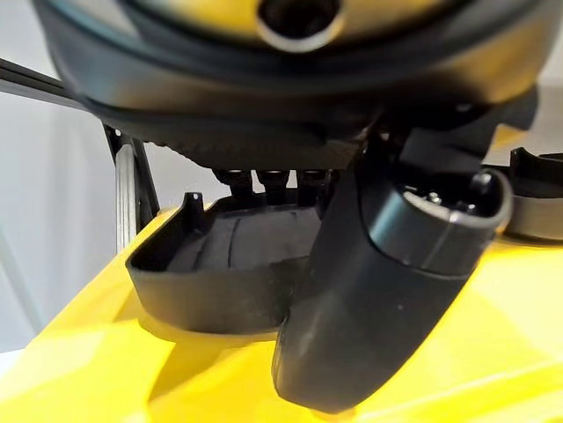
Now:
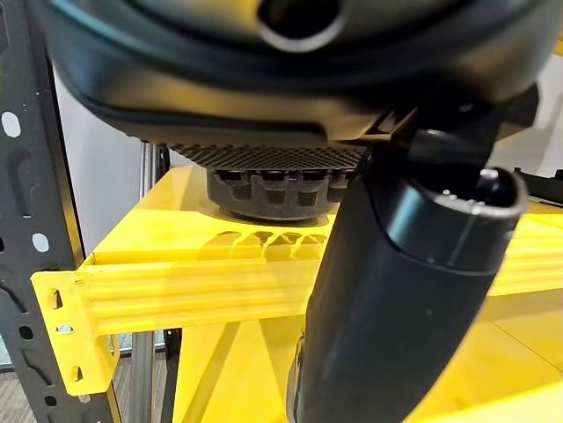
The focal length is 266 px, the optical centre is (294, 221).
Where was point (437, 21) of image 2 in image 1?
on the gripper
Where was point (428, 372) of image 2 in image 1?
on the gripper
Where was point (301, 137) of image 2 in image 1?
on the gripper
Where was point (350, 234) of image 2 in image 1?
on the gripper
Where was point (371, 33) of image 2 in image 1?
on the gripper
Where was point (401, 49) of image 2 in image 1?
on the gripper
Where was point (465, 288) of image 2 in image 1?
on the gripper
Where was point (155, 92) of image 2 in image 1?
on the gripper
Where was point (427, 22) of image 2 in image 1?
on the gripper
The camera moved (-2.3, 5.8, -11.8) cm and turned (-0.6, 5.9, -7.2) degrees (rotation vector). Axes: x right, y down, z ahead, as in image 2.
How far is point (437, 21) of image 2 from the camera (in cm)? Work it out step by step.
Same point in image 1: it moves with the camera, so can't triangulate
Depth by eye: about 4.2 cm
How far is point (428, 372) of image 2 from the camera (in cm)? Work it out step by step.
Same point in image 1: it moves with the camera, so can't triangulate
Depth by eye: about 7.3 cm
